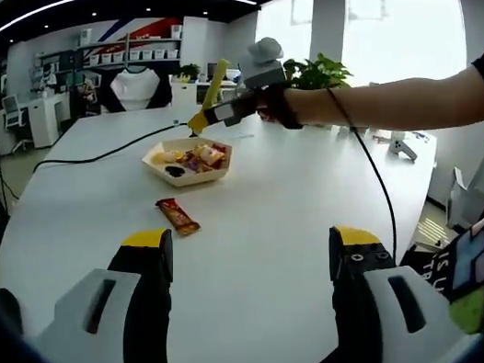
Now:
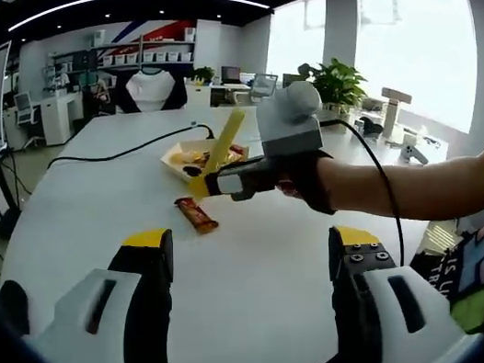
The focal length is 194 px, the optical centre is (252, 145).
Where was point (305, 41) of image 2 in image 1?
[291, 37]
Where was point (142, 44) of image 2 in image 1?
[128, 42]
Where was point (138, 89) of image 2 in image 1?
[123, 88]
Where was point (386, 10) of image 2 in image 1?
[374, 6]
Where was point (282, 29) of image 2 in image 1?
[268, 25]
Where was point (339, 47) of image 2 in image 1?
[325, 42]
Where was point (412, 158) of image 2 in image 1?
[401, 153]
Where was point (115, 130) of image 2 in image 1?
[101, 130]
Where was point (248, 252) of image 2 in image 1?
[231, 254]
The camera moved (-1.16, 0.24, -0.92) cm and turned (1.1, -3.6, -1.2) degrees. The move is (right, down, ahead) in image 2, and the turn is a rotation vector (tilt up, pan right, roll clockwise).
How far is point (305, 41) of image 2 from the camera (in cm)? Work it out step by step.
Same point in image 1: (291, 37)
Lens distortion: too large to triangulate
Depth ≈ 301.8 cm
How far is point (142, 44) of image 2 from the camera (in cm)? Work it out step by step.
Same point in image 1: (128, 42)
Lens distortion: too large to triangulate
Depth ≈ 360.3 cm
